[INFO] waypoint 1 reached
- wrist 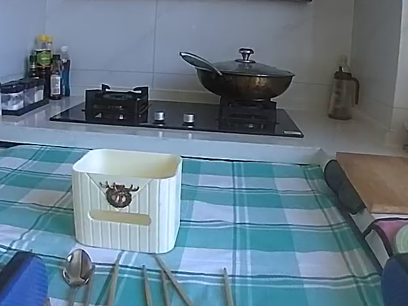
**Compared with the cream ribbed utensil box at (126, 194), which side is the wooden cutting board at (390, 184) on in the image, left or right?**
right

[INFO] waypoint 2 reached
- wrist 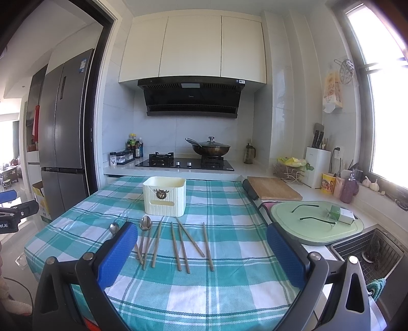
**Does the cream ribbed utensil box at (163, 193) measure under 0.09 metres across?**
nope

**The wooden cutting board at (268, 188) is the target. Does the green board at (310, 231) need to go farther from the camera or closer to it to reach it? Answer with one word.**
farther

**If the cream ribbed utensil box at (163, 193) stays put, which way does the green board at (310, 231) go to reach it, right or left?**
left

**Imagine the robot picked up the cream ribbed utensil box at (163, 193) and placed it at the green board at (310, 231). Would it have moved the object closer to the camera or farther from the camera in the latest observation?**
closer

